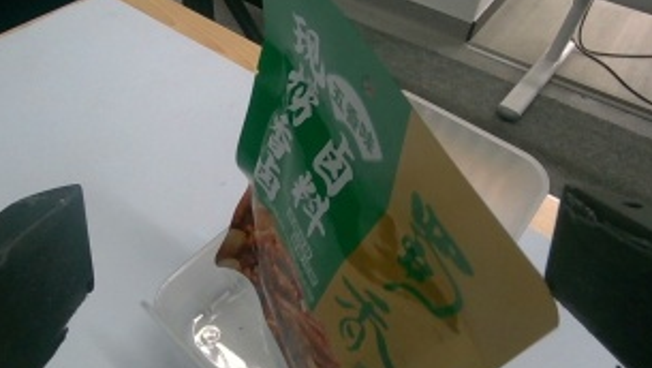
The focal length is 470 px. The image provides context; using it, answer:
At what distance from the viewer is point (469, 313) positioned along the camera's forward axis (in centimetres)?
13.5

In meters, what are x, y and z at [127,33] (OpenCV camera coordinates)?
(-0.235, -0.178, 0.522)

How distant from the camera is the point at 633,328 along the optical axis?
7.7 cm

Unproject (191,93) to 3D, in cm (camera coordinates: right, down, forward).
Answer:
(-13.9, -9.3, 46.4)

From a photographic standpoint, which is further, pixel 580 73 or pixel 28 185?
pixel 580 73

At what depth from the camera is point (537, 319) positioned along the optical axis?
0.342 ft

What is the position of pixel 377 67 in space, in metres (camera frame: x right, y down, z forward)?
(0.014, -0.033, 0.132)

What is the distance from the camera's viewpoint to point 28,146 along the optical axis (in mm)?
400

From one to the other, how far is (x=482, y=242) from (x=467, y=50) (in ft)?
5.550

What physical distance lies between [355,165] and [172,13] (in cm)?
51.5

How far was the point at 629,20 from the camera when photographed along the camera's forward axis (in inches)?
74.36

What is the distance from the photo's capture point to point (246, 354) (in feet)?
0.995

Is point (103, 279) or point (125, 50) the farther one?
point (125, 50)

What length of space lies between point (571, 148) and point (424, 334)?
1425 mm

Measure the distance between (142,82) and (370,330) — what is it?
39.0 centimetres

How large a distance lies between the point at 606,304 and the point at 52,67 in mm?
540

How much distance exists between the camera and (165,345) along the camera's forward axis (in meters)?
0.302

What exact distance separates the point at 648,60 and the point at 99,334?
6.495 feet

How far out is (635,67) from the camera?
1.693 meters

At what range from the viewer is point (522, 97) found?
57.97 inches

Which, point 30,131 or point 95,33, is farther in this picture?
point 95,33

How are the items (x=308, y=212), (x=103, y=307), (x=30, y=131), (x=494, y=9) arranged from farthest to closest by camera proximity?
(x=494, y=9) → (x=30, y=131) → (x=103, y=307) → (x=308, y=212)

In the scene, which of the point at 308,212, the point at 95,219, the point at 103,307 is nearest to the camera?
the point at 308,212
